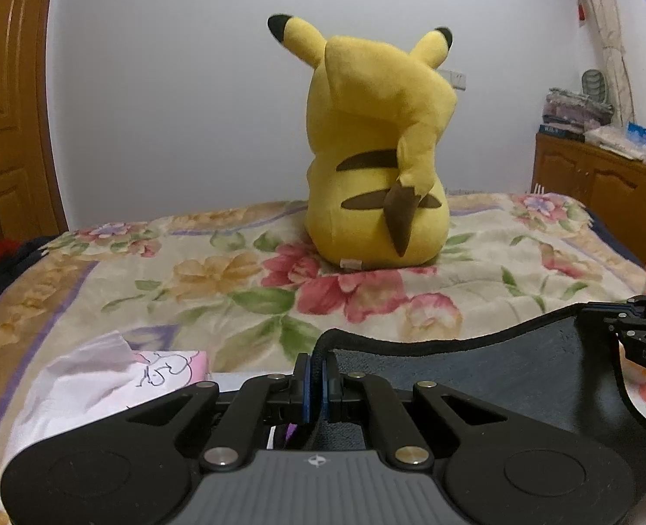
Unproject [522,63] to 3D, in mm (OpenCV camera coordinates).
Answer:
(1059, -1094, 1239)

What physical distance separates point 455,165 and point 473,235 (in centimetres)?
106.6

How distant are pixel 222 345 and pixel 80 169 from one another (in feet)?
4.954

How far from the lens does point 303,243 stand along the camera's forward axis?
561mm

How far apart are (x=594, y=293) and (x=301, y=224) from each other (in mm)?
558

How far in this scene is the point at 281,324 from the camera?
369 mm

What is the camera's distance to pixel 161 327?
0.360 m

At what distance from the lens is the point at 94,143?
3.871 feet

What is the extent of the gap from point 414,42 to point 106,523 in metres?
1.649

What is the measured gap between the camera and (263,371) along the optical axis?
0.299m

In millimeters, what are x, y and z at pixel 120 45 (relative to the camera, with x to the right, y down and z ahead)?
(-901, -1007, 997)

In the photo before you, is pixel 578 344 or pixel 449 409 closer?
pixel 449 409

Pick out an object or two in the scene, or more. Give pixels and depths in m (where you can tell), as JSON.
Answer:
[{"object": "flowered blanket", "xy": [229, 281], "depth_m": 0.462}, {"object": "grey towel", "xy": [489, 376]}]

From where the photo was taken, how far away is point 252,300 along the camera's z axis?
0.408 m

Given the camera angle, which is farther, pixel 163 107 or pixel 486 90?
pixel 486 90

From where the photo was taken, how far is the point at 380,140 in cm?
42.6

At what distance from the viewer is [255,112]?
4.160 feet
